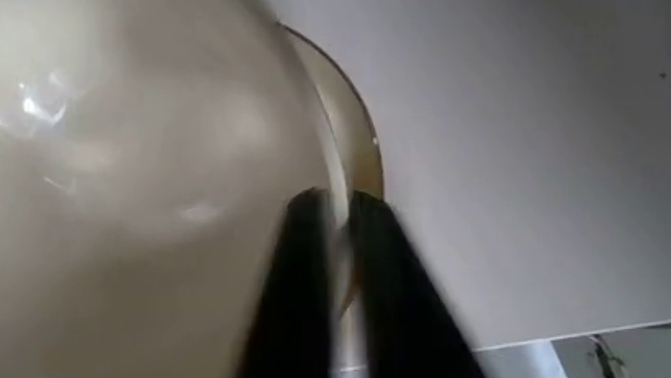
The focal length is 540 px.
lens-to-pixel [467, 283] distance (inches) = 8
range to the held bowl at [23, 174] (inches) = 7
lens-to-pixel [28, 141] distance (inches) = 7
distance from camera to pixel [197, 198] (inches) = 7
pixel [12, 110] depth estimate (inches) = 7
